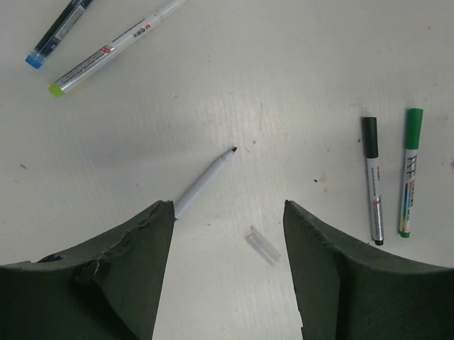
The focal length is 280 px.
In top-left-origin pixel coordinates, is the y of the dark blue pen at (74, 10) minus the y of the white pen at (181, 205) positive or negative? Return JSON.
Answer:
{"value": "negative"}
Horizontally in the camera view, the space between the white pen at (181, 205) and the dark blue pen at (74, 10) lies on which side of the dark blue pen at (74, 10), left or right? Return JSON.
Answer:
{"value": "right"}
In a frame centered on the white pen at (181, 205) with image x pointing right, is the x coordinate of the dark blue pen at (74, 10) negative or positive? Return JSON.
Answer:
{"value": "negative"}
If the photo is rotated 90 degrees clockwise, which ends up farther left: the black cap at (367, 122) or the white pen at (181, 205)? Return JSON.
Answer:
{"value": "the white pen"}
